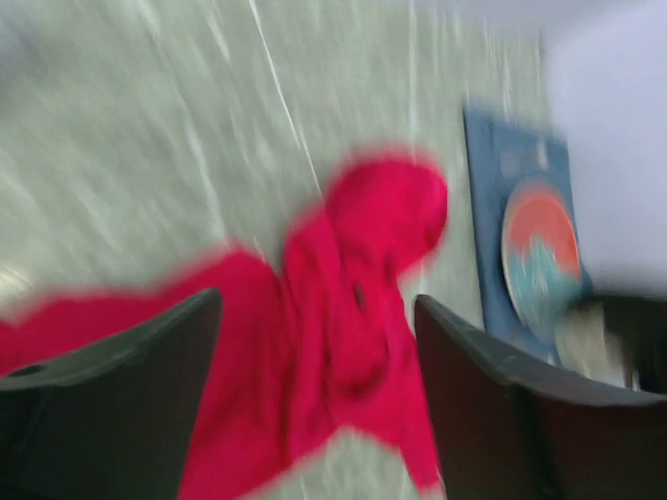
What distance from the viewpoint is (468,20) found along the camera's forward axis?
585mm

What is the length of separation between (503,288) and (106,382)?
54.8cm

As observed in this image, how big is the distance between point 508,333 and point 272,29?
469mm

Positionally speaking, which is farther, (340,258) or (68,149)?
(340,258)

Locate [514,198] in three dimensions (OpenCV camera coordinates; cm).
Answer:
(25.8, -7.7, 57.6)

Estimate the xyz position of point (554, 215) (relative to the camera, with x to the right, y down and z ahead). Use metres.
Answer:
(0.351, -0.059, 0.638)

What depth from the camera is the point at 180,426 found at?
11.4 centimetres

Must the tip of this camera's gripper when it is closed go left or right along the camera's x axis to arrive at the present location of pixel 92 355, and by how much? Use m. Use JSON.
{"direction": "left", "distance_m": 0.045}

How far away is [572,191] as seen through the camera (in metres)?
0.74

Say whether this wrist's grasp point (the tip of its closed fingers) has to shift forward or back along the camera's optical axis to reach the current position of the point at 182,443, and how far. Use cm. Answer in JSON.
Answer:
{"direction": "back", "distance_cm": 3.4}

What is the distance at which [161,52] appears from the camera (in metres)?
0.33

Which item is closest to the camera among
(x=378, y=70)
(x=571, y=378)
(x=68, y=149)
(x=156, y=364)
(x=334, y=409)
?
(x=571, y=378)

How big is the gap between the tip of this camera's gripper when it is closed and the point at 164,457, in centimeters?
6.9

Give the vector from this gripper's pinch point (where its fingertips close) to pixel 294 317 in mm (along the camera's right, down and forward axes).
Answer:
(-26, 37, 199)

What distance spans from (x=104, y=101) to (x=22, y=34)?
60mm

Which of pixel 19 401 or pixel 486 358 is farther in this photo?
pixel 486 358

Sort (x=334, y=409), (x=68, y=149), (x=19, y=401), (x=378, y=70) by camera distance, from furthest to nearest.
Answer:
(x=378, y=70) > (x=334, y=409) > (x=68, y=149) > (x=19, y=401)

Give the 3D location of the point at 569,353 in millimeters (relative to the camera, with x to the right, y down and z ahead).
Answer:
(375, 160, 638)

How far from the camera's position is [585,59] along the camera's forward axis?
0.69 metres

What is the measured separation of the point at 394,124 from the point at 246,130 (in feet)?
0.63

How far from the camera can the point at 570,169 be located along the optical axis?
73.7cm

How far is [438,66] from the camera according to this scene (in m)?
0.54

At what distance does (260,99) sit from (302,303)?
19.1 centimetres

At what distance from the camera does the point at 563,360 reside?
63.5 centimetres

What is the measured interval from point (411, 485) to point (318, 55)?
1.545 ft

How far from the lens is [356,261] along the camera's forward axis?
0.37 metres
